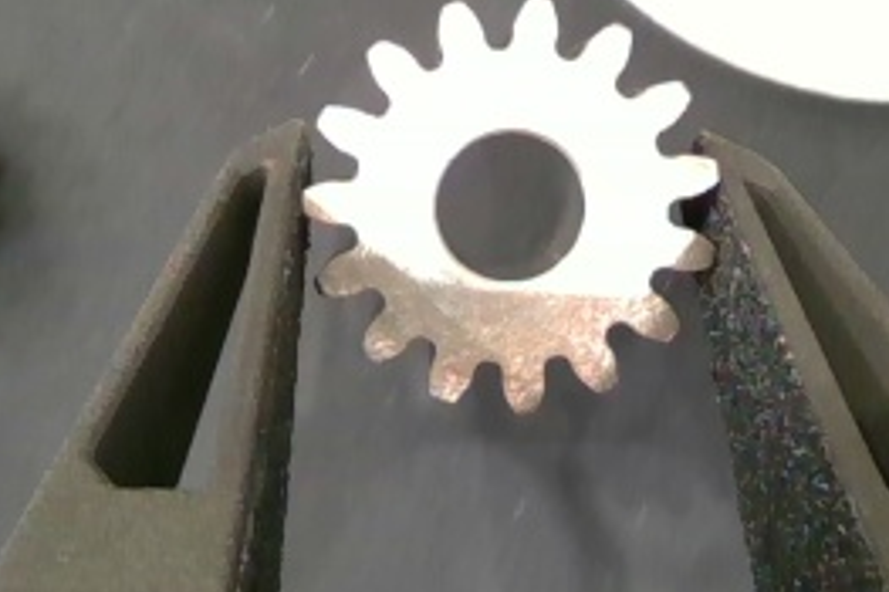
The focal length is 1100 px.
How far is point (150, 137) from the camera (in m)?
0.193
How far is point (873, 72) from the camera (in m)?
0.181
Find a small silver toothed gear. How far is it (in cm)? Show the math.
Pixel: (508, 323)
Endpoints: (305, 194), (667, 210)
Apparent size = √((667 - 305)² + (210 - 194)²) = 362 px
Physical size ≈ 3.6 cm
Depth = focal length × physical size / apparent size = 1100 × 3.6 / 362 = 10.9 cm
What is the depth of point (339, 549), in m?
0.190
